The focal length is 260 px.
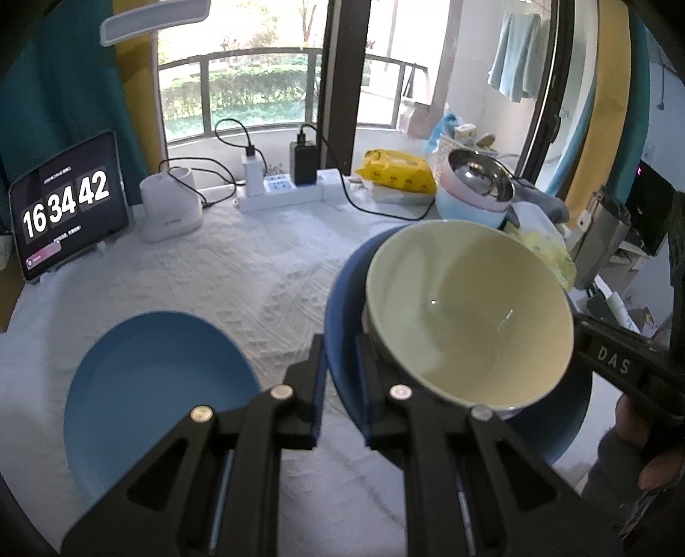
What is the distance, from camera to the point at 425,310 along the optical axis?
17.6 cm

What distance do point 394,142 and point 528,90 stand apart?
4.009 feet

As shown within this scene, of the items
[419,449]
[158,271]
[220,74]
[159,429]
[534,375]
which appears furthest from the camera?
[220,74]

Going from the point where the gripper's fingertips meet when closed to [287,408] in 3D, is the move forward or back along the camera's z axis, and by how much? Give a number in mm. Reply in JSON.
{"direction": "back", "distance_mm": 56}

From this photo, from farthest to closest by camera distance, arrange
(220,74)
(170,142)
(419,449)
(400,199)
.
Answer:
(170,142)
(220,74)
(400,199)
(419,449)

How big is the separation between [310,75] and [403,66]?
0.812 meters

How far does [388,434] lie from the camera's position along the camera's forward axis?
67 millimetres

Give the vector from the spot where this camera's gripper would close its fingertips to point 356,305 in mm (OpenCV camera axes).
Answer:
(9, -20, 4)

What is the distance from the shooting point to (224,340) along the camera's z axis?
17.5 centimetres

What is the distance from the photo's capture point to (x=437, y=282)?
6.94 inches

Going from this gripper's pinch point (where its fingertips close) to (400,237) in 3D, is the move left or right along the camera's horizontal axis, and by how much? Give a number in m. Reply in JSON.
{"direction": "right", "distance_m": 0.035}

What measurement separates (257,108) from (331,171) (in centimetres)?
160.2

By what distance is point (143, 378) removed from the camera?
0.172m

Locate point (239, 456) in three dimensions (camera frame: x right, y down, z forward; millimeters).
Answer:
(-25, 46, 51)

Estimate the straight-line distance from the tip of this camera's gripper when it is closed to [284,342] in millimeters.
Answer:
116

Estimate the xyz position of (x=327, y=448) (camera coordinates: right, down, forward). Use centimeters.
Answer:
(-0.9, 12.9, 16.6)

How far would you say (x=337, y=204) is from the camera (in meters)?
0.418

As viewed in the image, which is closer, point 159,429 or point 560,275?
point 159,429

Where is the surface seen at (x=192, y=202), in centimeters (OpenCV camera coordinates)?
(-22.9, -11.5, 34.8)

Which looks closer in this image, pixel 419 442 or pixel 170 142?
pixel 419 442

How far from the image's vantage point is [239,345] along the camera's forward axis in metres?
0.222

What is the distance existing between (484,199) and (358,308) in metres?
0.276

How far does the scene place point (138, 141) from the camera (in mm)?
286

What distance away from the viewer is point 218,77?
1252 mm

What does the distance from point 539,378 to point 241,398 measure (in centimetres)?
19.6

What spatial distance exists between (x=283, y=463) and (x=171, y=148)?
1982 millimetres

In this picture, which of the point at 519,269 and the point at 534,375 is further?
the point at 519,269
